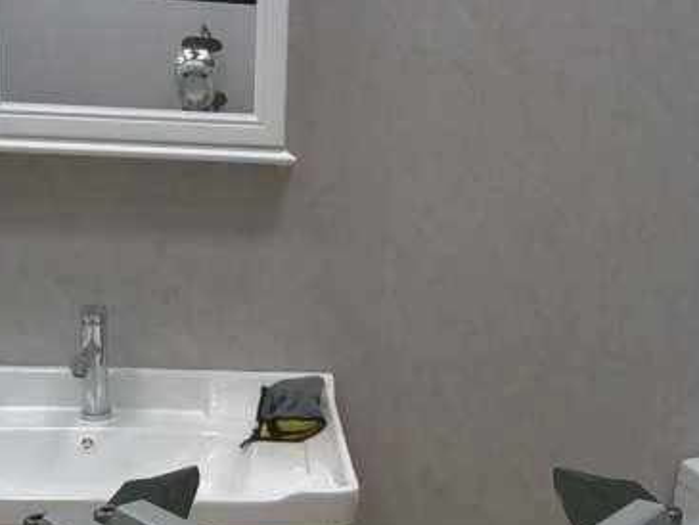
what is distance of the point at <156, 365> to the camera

Approximately 125 centimeters.

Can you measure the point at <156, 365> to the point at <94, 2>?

Just about 58 centimeters.

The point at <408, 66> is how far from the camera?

Its depth is about 122 centimeters.

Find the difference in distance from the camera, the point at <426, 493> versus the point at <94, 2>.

About 21 centimeters.

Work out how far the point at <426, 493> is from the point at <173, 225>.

I'd say 65 centimeters.

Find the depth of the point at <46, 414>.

Looks like 118 centimeters.

